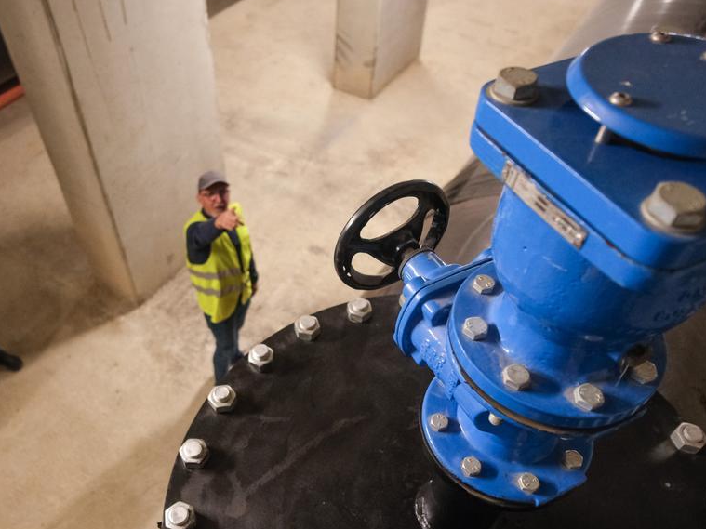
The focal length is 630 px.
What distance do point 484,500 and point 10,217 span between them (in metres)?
3.44

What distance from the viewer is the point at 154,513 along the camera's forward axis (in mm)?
2356

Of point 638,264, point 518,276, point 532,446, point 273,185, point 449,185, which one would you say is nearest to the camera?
point 638,264

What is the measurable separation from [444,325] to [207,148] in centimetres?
238

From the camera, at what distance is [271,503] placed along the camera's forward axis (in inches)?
35.8

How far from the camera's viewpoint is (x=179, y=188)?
289cm

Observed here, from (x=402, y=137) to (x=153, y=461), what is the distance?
2.52 m

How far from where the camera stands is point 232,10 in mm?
5137

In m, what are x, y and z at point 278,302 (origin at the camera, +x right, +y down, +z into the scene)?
(-0.37, 0.19, 3.09)

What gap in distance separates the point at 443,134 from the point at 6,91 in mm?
2932

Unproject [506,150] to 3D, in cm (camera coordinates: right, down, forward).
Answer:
(14, -10, 59)

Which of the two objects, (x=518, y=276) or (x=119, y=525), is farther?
(x=119, y=525)

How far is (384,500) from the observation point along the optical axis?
94 cm

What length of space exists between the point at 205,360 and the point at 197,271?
2.42ft

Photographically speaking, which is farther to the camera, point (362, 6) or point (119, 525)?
point (362, 6)

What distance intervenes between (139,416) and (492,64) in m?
3.50

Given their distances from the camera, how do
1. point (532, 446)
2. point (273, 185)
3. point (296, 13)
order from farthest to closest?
point (296, 13), point (273, 185), point (532, 446)

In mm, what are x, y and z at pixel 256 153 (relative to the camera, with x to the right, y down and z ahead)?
(-604, -680, 3878)

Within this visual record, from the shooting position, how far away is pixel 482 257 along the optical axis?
0.86 meters

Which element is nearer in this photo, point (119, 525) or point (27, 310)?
point (119, 525)

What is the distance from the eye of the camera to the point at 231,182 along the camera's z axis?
3666 millimetres

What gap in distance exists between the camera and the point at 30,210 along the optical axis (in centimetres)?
350

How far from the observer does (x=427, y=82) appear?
4.52 meters
